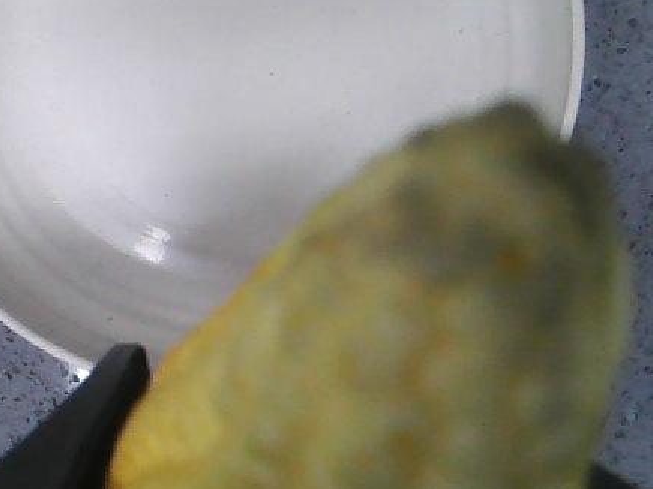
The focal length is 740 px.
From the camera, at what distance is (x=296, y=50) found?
0.22 metres

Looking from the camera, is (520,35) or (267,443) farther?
(520,35)

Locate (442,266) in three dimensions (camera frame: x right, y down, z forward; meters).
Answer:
(0.010, 0.002, 0.062)

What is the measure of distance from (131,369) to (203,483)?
36mm

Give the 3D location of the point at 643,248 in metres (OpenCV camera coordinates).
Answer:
(0.095, 0.001, 0.233)

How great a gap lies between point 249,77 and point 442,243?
0.544 ft

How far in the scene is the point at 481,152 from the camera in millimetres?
65

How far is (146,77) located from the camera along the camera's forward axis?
0.22 meters

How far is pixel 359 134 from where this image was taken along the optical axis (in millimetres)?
220

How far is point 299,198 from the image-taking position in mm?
220

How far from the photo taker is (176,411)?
8.2cm

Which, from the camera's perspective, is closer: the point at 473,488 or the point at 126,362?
the point at 473,488

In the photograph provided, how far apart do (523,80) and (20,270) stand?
156 mm

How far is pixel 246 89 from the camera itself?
0.715 ft

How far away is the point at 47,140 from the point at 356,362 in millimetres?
173

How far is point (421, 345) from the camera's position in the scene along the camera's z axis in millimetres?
62

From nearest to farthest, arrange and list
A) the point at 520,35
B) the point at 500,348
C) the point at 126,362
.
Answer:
the point at 500,348 → the point at 126,362 → the point at 520,35

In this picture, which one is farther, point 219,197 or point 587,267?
point 219,197

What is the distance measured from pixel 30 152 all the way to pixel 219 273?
67mm

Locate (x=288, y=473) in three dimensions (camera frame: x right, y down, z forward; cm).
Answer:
(-0.3, 2.0, 6.8)

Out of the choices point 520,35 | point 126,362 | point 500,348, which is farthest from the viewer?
point 520,35

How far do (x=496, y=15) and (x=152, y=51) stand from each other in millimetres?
101

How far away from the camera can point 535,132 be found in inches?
2.65
